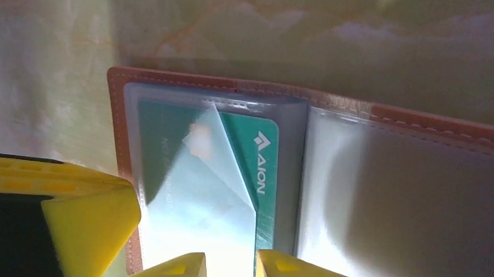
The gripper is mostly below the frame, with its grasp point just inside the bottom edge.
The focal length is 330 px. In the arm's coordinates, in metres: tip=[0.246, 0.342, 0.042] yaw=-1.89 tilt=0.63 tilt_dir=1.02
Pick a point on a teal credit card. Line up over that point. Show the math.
Teal credit card: pixel (208, 181)
Where the gripper would land: (254, 244)
Offset right in the picture ≈ -0.016 m
Offset up in the picture ≈ 0.018 m
Picture right, in the arm's axes = (cos(yaw), sin(yaw)) = (cos(-1.89), sin(-1.89)) = (-0.314, -0.949)
Picture up, in the arm's axes = (-sin(yaw), cos(yaw)) = (0.949, -0.314)
Move = offset right · picture right + offset up · picture up = -0.016 · (-0.314, -0.949) + 0.018 · (0.949, -0.314) = (0.022, 0.010) m
Target = tip + move = (0.246, 0.342) + (0.022, 0.010) = (0.268, 0.352) m
Distance to move = √(0.022² + 0.010²) = 0.024 m
Lined up to begin with (within 0.02 m)? 0.024 ≥ 0.02, so no
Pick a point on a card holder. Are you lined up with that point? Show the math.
Card holder: pixel (396, 213)
Where the gripper would land: (254, 244)
Offset right in the picture ≈ 0.037 m
Offset up in the picture ≈ 0.015 m
Picture right, in the arm's axes = (cos(yaw), sin(yaw)) = (cos(-1.89), sin(-1.89)) = (-0.314, -0.949)
Picture up, in the arm's axes = (-sin(yaw), cos(yaw)) = (0.949, -0.314)
Move = offset right · picture right + offset up · picture up = 0.037 · (-0.314, -0.949) + 0.015 · (0.949, -0.314) = (0.003, -0.040) m
Target = tip + move = (0.246, 0.342) + (0.003, -0.040) = (0.249, 0.302) m
Distance to move = √(0.003² + (-0.040)²) = 0.040 m
Lined up (within 0.02 m)? 0.040 ≥ 0.02, so no
